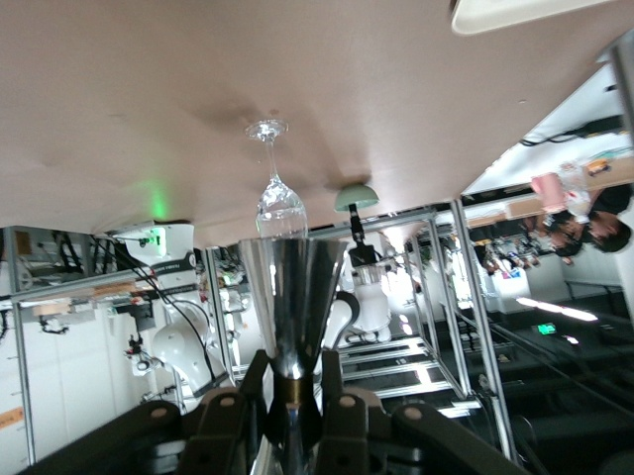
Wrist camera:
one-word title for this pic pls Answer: Robotics
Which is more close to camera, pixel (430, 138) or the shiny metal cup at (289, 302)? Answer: shiny metal cup at (289, 302)
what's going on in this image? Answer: An upside-down wrist camera view shows a black gripper holding a shiny metal jigger near a clear stemmed glass on a table, with white robot arms, metal frames and people in the background.
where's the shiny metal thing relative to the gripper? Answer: between the gripper's jaws
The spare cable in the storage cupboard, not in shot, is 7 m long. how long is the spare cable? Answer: The spare cable is 7 m long.
